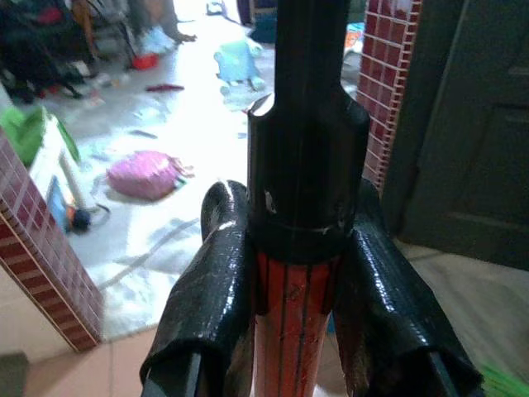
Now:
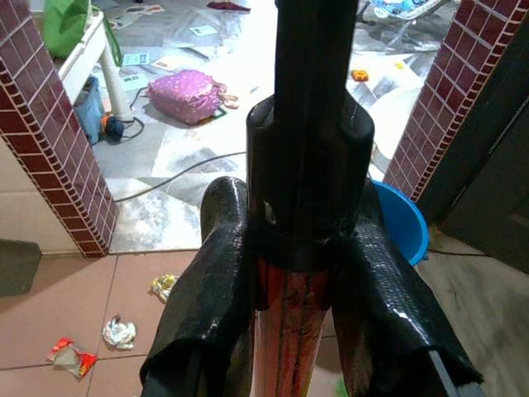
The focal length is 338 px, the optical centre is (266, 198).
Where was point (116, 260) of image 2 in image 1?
[111, 346]
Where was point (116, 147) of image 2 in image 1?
[86, 237]
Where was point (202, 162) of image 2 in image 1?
[173, 232]
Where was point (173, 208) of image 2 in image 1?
[157, 281]
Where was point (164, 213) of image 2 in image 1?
[148, 289]
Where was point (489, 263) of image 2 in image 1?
[449, 259]
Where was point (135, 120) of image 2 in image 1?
[99, 207]
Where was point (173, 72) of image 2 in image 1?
[126, 155]
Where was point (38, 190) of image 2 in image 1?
[26, 295]
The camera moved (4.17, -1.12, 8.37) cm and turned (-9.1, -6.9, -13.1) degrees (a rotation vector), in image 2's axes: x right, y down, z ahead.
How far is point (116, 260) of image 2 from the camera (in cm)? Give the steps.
Match in image 1: (111, 346)
Lens distortion: small
Corrected for the turn = (111, 346) rotated by (9.1, 6.9, 13.1) degrees = (143, 250)
Shift in x = 143 - 116 = 27 px
Pixels from centre = 143 - 266 = -123 px
Depth = (focal length * move right - pixels from centre * move ahead) / shift = (338 * 4.17 - (-123) * 8.37) / 27 = (1409.46 - (-1029.51)) / 27 = 2438.97 / 27 = 90.3 cm
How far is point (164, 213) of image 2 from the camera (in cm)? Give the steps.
Match in image 1: (148, 289)
Lens distortion: small
Corrected for the turn = (148, 289) rotated by (9.1, 6.9, 13.1) degrees = (184, 209)
Shift in x = 184 - 164 = 20 px
Pixels from centre = 184 - 266 = -82 px
Depth = (focal length * move right - pixels from centre * move ahead) / shift = (338 * 4.17 - (-82) * 8.37) / 20 = (1409.46 - (-686.34)) / 20 = 2095.8 / 20 = 104.8 cm
